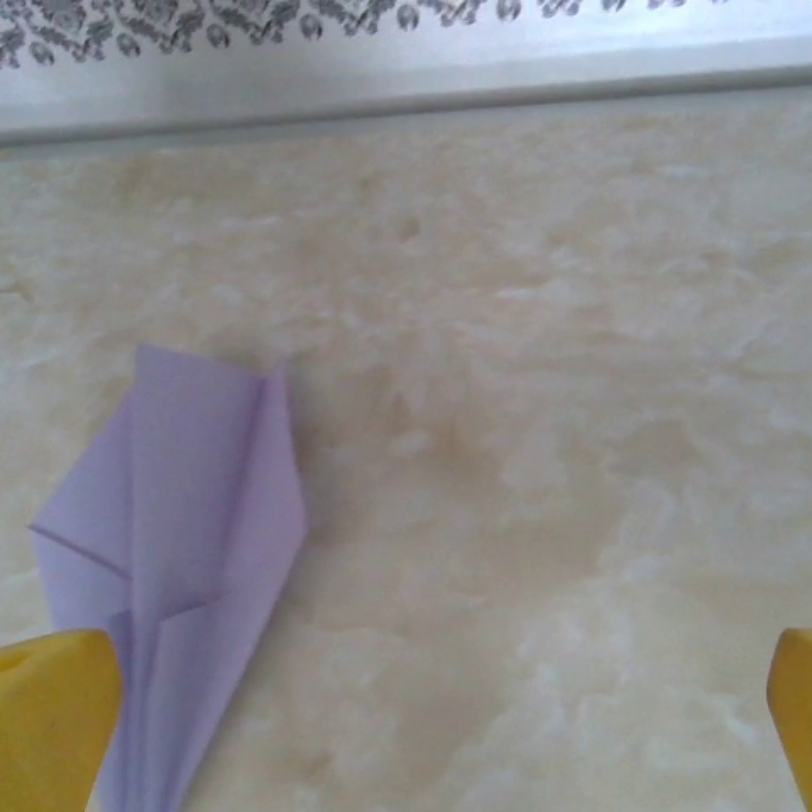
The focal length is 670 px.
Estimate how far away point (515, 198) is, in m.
0.363
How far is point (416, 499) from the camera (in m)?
0.281
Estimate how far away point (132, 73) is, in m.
0.429
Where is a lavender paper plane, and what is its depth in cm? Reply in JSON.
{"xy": [168, 537], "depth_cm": 25.9}
